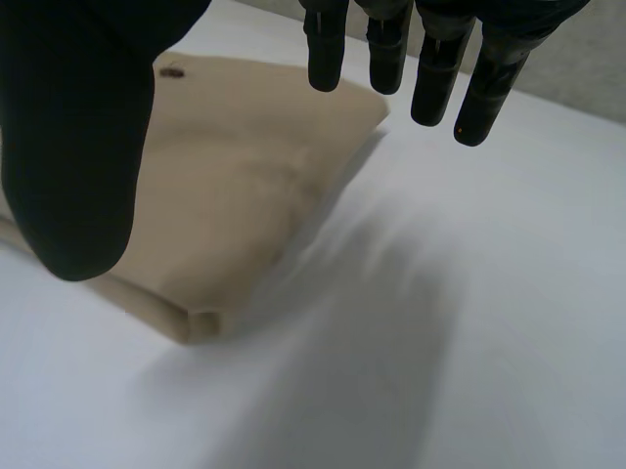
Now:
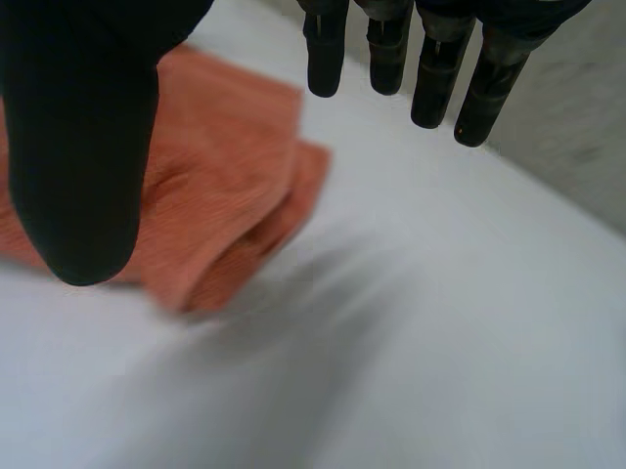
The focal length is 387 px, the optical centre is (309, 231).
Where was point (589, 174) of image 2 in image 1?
[546, 46]
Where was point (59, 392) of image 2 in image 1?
[42, 293]
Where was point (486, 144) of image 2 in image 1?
hidden
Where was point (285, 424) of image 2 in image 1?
[272, 284]
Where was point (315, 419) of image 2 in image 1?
[302, 276]
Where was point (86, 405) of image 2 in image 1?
[71, 297]
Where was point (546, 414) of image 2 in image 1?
[536, 242]
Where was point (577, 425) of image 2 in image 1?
[569, 245]
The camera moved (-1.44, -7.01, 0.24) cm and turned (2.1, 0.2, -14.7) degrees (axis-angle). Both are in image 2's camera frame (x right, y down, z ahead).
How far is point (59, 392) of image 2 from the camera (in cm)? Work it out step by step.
Same point in image 1: (42, 293)
Lens distortion: small
Corrected for the turn = (42, 293) rotated by (-2.1, -0.2, 14.7) degrees = (30, 237)
Shift in y = 237 − 392 = -155 px
Pixels from centre = 237 − 231 = 6 px
Depth = (focal length × move down − pixels from centre × move ahead) ÷ shift = (387 × (-7.01) − 6 × 0.24) ÷ (-155) = (-2712.87 − 1.44) ÷ (-155) = -2714.31 ÷ (-155) = 17.5 cm
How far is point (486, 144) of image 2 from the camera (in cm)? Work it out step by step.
Same point in image 1: hidden, so can't triangulate
Estimated depth ≈ 64.4 cm
